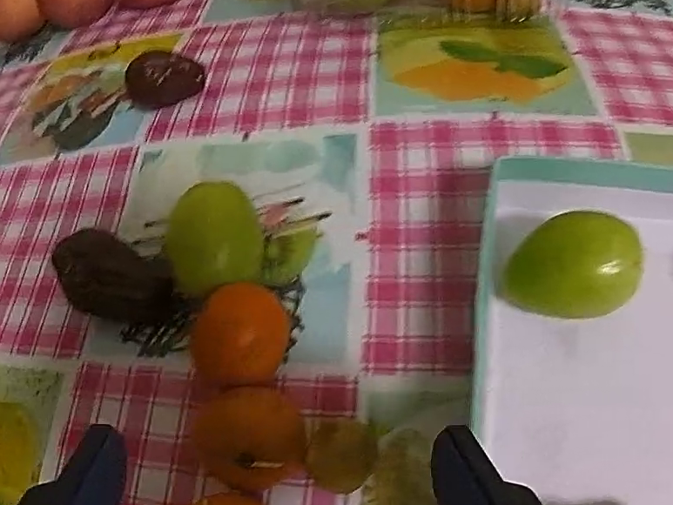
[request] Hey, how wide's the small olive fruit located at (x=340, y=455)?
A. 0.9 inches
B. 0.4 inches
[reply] A. 0.9 inches
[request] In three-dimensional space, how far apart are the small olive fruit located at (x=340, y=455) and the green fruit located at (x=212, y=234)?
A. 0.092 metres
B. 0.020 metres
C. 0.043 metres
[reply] A. 0.092 metres
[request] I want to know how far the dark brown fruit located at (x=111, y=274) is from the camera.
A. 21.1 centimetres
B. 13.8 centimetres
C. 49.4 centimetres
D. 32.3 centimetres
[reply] A. 21.1 centimetres
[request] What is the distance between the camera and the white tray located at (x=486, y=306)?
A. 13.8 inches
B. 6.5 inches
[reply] B. 6.5 inches
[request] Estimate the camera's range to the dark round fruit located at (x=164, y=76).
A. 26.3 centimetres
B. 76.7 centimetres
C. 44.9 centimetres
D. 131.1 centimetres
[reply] A. 26.3 centimetres
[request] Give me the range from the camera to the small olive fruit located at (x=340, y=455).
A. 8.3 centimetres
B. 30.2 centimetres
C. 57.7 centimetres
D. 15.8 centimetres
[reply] D. 15.8 centimetres
